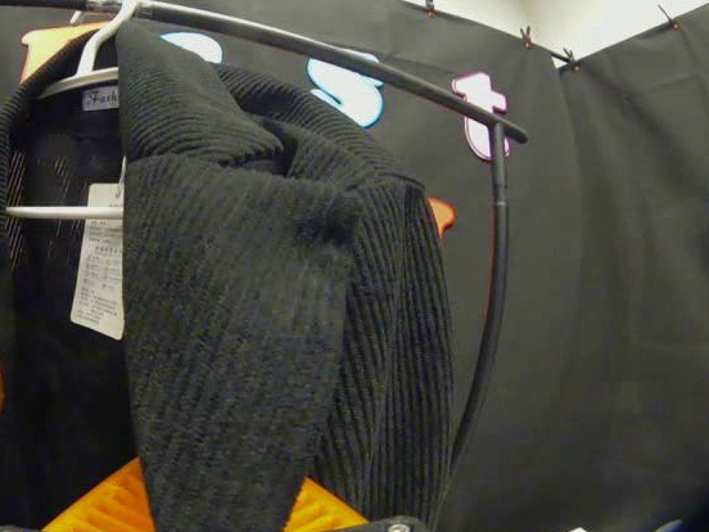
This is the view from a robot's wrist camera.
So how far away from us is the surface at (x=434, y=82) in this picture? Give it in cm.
101.3 centimeters
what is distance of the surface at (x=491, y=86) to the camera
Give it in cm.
107.3 centimeters
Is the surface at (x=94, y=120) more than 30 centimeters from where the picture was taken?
No
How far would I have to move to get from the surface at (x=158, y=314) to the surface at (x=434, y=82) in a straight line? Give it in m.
1.117 meters
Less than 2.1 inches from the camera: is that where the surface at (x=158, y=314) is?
No
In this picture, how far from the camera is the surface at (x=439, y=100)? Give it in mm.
394 millimeters
